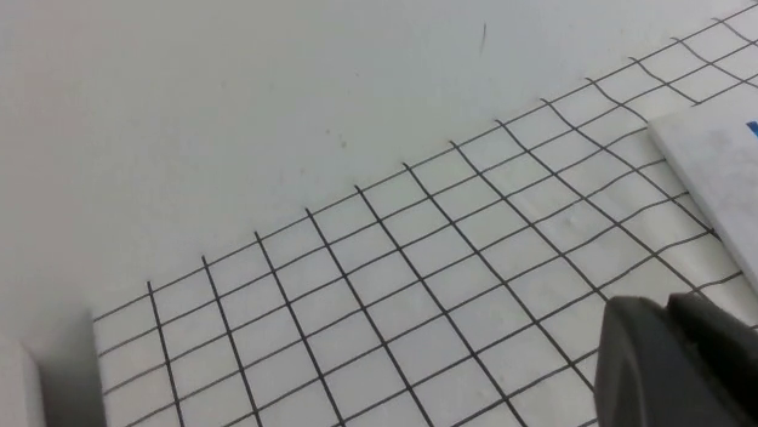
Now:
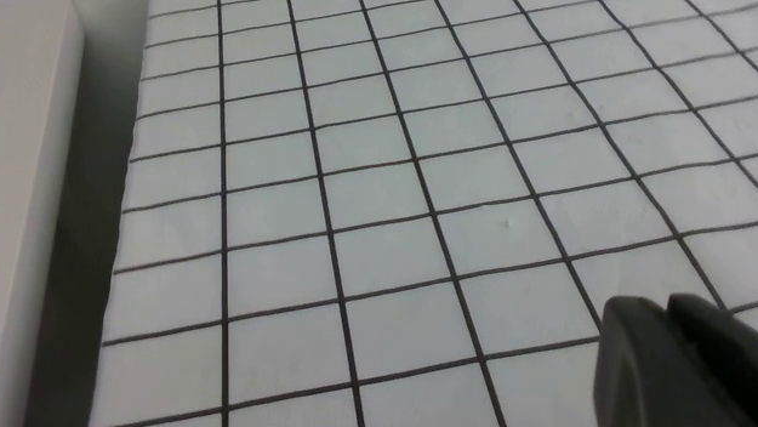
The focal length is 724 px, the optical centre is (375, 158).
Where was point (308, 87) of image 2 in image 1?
[260, 410]
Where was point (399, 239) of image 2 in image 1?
out of view
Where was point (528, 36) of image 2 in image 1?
[430, 308]
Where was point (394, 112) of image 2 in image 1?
[339, 423]
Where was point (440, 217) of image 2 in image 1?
out of view
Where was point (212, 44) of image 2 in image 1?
[164, 376]
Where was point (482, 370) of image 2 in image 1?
out of view
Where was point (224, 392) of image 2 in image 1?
out of view
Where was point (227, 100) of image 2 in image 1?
out of view
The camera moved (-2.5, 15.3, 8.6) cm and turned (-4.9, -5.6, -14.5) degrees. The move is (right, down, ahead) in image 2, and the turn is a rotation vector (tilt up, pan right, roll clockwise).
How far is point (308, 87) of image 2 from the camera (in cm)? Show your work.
Match in image 1: (260, 410)
Lens distortion: small
With the camera's turn undone = (260, 410) rotated by (4.9, 5.6, 14.5) degrees = (283, 314)
Disparity in y = 314 − 87 = 227 px
Pixels from centre = 314 − 158 = 156 px
Depth = (focal length × move down − pixels from centre × move ahead) ÷ disparity = (724 × 15.3 − 156 × 8.6) ÷ 227 = (11077.2 − 1341.6) ÷ 227 = 9735.6 ÷ 227 = 42.9 cm
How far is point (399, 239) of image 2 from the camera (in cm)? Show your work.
Match in image 1: out of view, so can't triangulate
Estimated depth ≈ 33.2 cm
